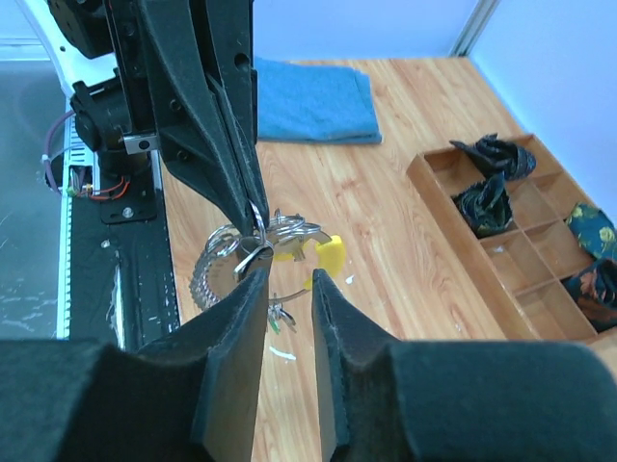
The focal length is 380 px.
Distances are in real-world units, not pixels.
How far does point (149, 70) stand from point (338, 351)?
0.168 m

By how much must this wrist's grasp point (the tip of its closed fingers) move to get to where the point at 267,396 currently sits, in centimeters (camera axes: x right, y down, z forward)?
(-3.6, 16.9, 27.1)

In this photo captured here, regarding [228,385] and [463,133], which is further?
[463,133]

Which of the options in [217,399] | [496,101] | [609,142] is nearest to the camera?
[217,399]

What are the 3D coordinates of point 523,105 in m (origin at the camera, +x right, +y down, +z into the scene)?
(0.460, -0.261, 0.786)

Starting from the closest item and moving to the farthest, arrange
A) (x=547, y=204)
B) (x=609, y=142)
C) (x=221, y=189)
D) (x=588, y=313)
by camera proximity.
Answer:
(x=221, y=189), (x=588, y=313), (x=547, y=204), (x=609, y=142)

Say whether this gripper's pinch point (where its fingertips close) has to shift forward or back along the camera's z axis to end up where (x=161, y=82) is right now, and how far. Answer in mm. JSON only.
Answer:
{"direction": "forward", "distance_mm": 34}

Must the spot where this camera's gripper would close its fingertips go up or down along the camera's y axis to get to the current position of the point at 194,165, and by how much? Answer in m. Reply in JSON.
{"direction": "up", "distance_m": 0.055}

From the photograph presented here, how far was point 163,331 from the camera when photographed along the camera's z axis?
1.437ft

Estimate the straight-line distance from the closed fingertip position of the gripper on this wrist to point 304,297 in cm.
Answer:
34.9

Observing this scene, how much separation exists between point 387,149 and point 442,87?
256 mm

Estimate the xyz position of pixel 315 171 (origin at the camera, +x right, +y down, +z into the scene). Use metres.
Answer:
(0.016, -0.092, 0.608)

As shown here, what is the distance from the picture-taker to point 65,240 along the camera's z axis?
47.2 cm

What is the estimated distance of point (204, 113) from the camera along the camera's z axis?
0.171 meters

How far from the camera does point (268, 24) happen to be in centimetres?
73.2

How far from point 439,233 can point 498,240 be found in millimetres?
86

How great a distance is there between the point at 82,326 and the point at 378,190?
0.453 meters

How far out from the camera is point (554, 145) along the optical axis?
2.397 ft

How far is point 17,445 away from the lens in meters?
0.029

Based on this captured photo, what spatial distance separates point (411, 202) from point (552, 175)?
26.8 centimetres

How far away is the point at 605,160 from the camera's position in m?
0.647

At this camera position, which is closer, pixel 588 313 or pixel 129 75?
pixel 129 75

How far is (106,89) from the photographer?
414 mm

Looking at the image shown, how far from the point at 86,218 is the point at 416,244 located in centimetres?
46.6

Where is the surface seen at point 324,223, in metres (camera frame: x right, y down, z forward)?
(0.028, -0.007, 0.558)

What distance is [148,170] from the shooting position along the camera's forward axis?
0.541 meters

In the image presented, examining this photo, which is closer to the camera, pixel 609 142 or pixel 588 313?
pixel 588 313
